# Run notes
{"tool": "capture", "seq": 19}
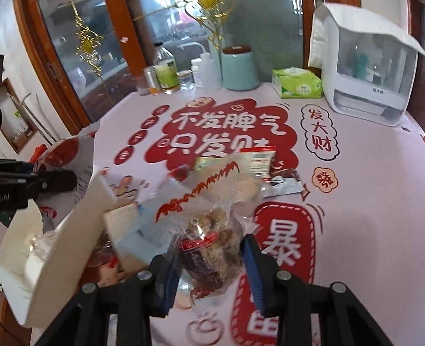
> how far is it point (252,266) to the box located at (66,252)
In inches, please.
11 in
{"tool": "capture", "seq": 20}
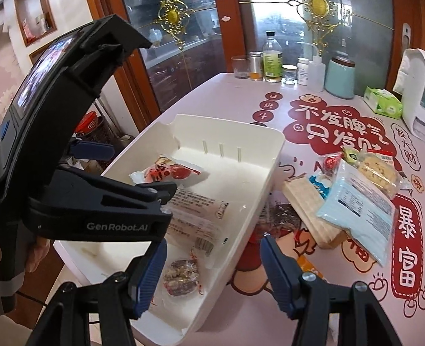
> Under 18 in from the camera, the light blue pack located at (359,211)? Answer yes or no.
yes
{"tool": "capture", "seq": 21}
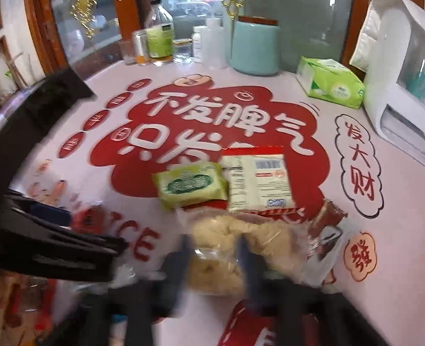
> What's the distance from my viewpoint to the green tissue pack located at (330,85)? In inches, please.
11 in
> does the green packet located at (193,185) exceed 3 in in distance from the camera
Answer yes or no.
yes
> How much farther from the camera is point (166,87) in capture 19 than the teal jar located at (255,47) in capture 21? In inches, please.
12 in
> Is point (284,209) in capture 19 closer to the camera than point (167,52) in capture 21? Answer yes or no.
yes
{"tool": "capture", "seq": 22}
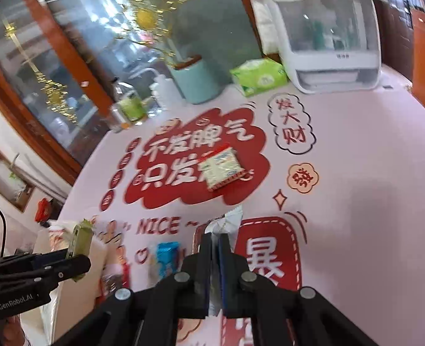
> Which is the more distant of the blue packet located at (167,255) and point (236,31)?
point (236,31)
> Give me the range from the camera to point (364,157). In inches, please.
9 in
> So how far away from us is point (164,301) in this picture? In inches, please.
2 in
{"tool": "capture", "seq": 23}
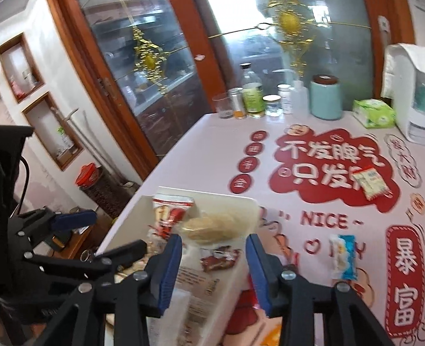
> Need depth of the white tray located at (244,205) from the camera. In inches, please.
12 in
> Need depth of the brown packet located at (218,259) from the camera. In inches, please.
11 in
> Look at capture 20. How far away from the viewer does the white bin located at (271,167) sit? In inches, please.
9 in
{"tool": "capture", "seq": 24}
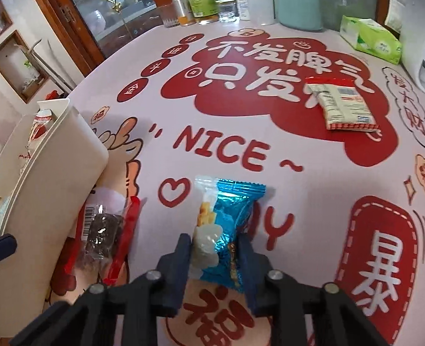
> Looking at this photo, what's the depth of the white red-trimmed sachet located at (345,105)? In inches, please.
6 in
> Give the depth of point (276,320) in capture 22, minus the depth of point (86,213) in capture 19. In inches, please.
-8 in
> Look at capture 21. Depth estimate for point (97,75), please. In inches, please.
19 in
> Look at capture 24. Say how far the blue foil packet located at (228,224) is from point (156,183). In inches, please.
3 in
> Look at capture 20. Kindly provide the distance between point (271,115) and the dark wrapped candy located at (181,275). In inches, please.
17 in
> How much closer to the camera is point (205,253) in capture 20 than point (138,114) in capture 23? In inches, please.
34 in
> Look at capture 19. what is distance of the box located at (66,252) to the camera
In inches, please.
8 in
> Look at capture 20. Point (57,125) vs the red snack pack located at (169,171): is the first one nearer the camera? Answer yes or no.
yes
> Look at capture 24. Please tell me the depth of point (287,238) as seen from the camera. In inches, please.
5 in
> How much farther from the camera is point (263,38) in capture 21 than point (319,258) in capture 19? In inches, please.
4 in
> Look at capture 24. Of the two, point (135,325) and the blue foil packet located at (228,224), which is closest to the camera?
point (135,325)
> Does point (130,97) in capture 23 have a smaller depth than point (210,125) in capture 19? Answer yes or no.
no
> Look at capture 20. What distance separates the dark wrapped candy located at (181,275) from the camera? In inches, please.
8 in
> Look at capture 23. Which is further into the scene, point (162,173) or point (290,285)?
point (162,173)
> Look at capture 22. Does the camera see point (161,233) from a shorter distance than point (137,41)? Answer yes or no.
yes
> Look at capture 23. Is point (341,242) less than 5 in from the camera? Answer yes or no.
no
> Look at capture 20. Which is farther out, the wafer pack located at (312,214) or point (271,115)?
point (271,115)
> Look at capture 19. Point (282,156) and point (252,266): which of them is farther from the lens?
point (282,156)
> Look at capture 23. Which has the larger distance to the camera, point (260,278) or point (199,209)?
point (199,209)
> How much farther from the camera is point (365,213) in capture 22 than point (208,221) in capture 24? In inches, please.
3 in
